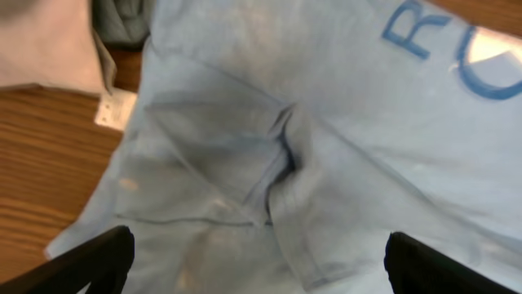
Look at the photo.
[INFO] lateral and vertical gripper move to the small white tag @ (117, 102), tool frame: Left 9.7 cm; up 2.1 cm.
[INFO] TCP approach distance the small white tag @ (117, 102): 10.2 cm.
